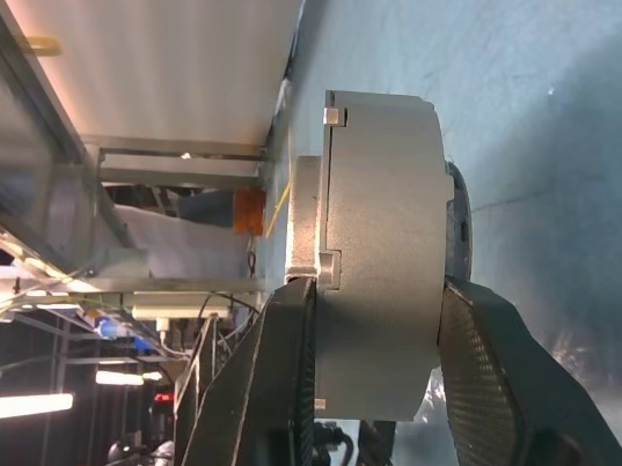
Input: closest to cam between the spot at pixel (81, 14) and the spot at pixel (414, 121)?
A. the spot at pixel (414, 121)
B. the spot at pixel (81, 14)
Output: A. the spot at pixel (414, 121)
Input: Determine whether the spot at pixel (542, 202) or the spot at pixel (288, 349) is closer to the camera.
A. the spot at pixel (288, 349)
B. the spot at pixel (542, 202)
Output: A. the spot at pixel (288, 349)
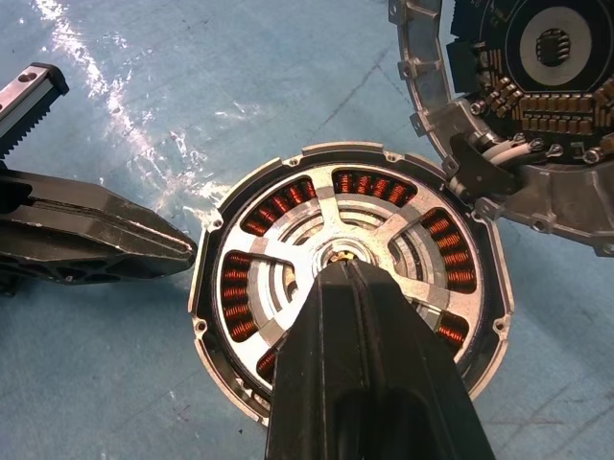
Input: closest to cam between the spot at pixel (425, 299) and the spot at pixel (567, 259)?
A. the spot at pixel (425, 299)
B. the spot at pixel (567, 259)
Output: A. the spot at pixel (425, 299)
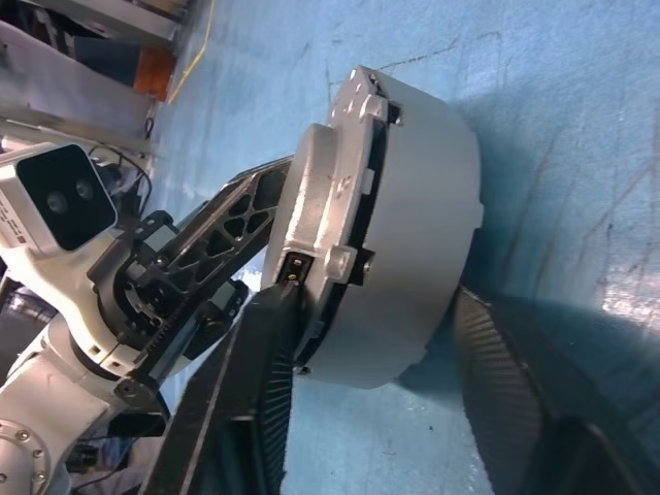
Input: closest to cam between the spot at pixel (455, 262) and the spot at pixel (80, 429)?
A. the spot at pixel (455, 262)
B. the spot at pixel (80, 429)
Output: A. the spot at pixel (455, 262)
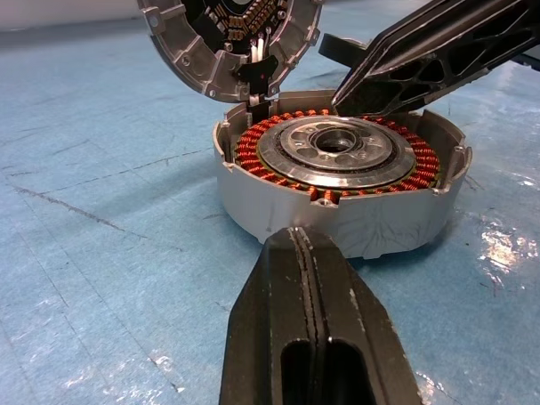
Input: closest to cam between the spot at pixel (71, 30) and the spot at pixel (257, 46)?
A. the spot at pixel (71, 30)
B. the spot at pixel (257, 46)
Output: B. the spot at pixel (257, 46)
